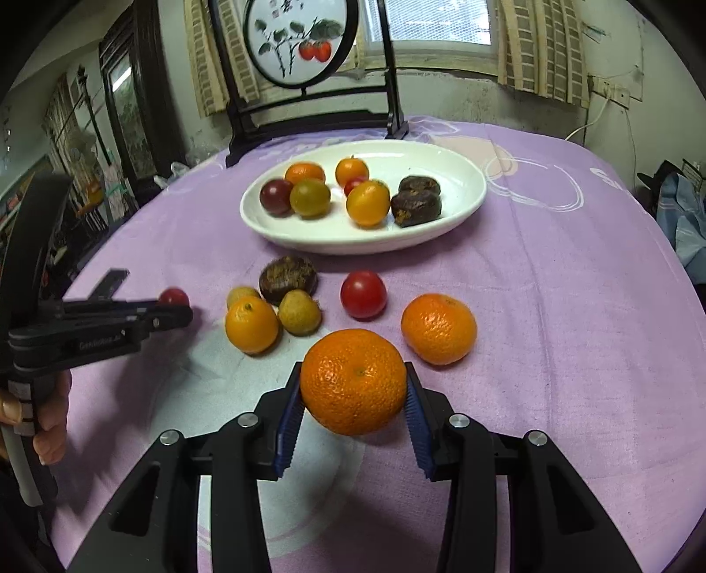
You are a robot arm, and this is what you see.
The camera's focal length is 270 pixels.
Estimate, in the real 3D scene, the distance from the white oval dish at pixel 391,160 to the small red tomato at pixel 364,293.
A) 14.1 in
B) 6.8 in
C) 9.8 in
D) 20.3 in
C) 9.8 in
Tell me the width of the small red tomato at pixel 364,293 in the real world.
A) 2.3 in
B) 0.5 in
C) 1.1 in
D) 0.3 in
C) 1.1 in
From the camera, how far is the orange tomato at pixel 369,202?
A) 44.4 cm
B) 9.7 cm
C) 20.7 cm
C) 20.7 cm
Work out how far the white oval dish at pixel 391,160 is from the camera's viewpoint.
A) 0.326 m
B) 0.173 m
A) 0.326 m
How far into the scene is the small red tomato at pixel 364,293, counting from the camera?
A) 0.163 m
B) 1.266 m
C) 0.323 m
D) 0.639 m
A) 0.163 m
